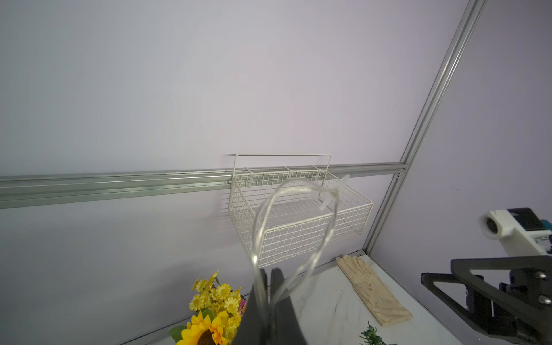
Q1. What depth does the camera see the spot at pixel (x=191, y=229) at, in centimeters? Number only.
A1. 42.6

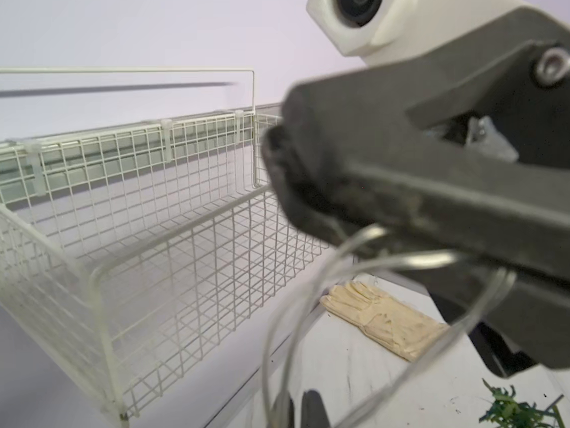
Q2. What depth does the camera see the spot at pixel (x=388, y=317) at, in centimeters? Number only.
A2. 67.5

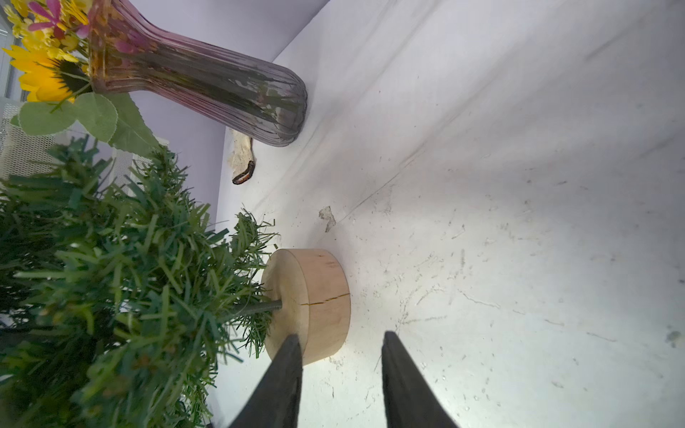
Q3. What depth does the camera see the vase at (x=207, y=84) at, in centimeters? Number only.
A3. 27.6

